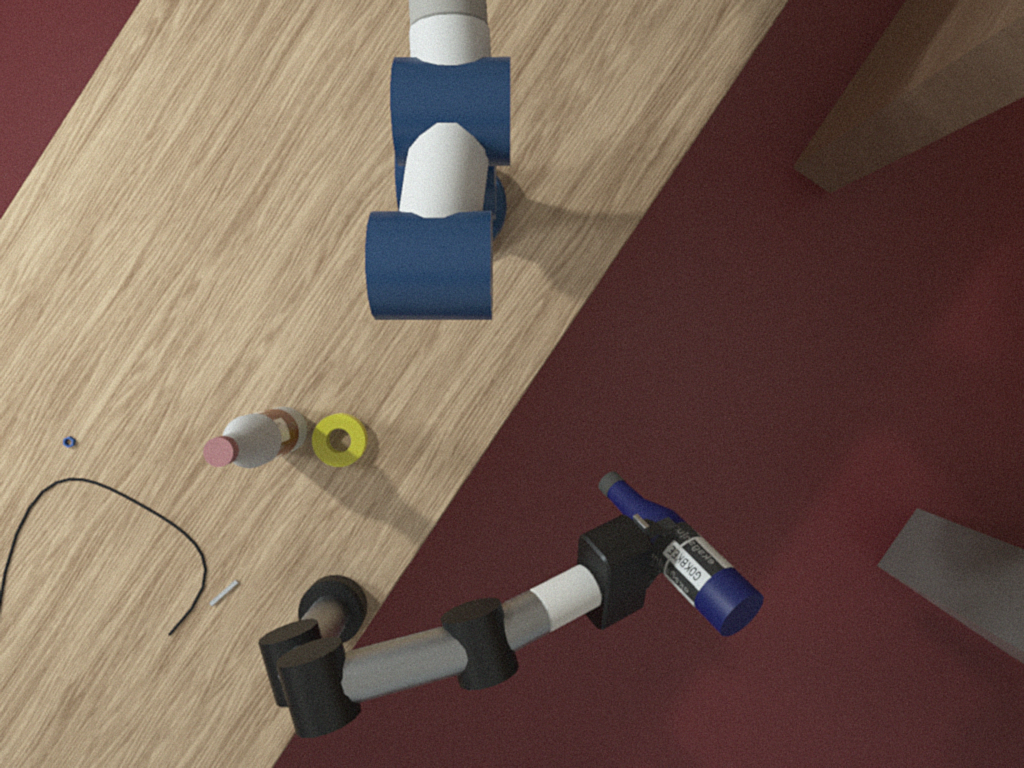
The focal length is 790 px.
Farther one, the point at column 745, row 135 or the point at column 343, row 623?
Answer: point at column 745, row 135
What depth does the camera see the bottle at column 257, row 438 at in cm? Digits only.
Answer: 86.2
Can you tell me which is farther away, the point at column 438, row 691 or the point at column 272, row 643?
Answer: point at column 438, row 691
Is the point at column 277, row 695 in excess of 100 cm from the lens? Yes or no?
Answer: No.
